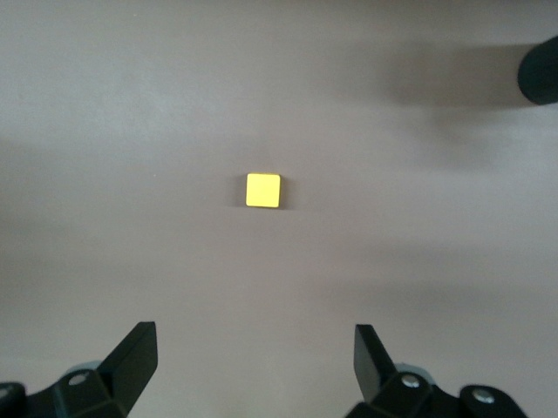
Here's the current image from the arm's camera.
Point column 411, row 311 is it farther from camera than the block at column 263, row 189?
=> Yes.
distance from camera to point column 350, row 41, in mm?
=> 533 millimetres.
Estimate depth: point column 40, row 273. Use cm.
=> 59.8 centimetres.
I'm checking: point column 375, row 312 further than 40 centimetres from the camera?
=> Yes.
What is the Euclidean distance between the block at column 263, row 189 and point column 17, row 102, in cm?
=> 44.0 centimetres.
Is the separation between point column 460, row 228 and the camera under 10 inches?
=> No.
